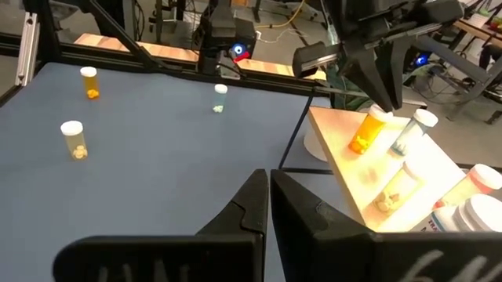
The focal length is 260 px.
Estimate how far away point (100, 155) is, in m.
0.421
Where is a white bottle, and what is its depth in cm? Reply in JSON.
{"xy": [474, 216], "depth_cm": 17.1}
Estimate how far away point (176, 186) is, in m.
0.409
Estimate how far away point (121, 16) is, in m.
1.449
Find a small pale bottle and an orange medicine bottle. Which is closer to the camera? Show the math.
Small pale bottle: at (72, 128), depth ≈ 37.3 cm
Orange medicine bottle: at (377, 117), depth ≈ 29.9 cm
Depths: 29.9 < 37.3
Closer to the camera: orange medicine bottle
